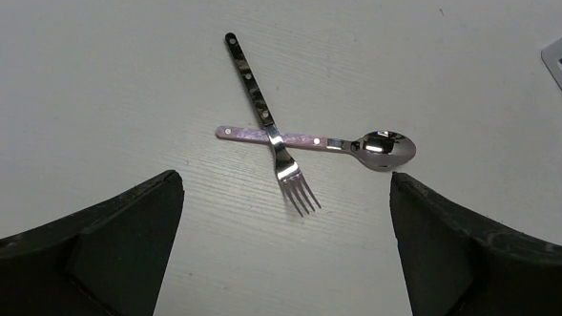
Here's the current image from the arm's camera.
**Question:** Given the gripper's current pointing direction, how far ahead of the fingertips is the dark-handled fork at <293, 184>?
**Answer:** Looks like 0.124 metres.

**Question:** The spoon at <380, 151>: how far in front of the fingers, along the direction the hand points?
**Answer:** Roughly 0.159 metres ahead of the tips.

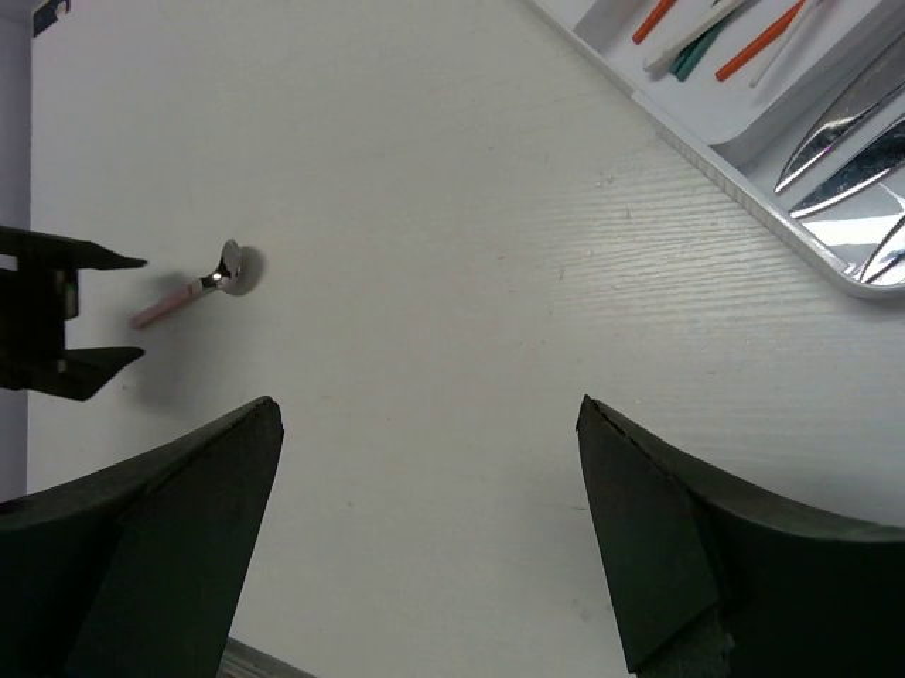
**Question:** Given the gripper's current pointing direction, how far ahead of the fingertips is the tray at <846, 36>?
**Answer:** Looks like 0.148 metres.

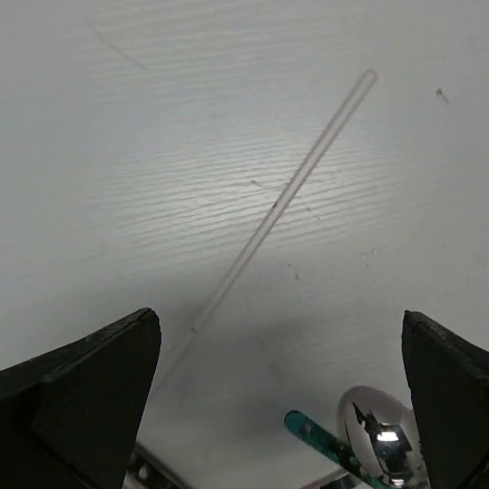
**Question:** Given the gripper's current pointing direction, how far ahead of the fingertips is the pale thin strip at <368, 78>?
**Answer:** Looks like 0.168 metres.

